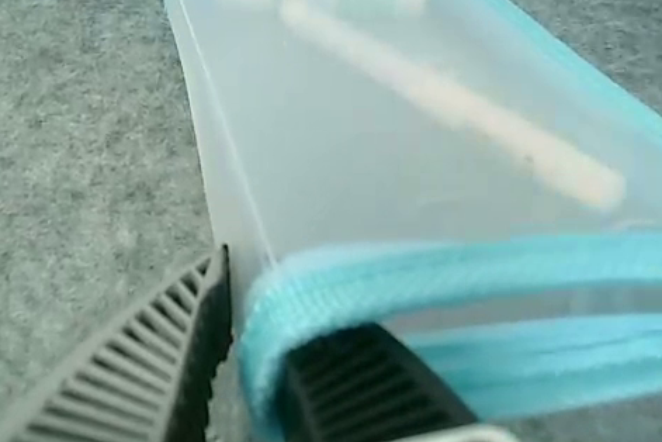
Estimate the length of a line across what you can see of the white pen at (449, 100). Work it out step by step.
True size ≈ 13.9 cm
Opposite edges: (282, 3), (622, 201)
Size in the image = √((622 − 282)² + (201 − 3)²) = 393 px
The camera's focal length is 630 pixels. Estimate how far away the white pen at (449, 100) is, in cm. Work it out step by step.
Distance = focal length × true size / size in the image = 630 × 13.9 / 393 = 22.3 cm
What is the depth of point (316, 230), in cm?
18.8
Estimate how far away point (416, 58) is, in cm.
22.9
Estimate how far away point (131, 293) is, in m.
0.188
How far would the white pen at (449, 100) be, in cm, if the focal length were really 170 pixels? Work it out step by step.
Distance = focal length × true size / size in the image = 170 × 13.9 / 393 = 6.0 cm
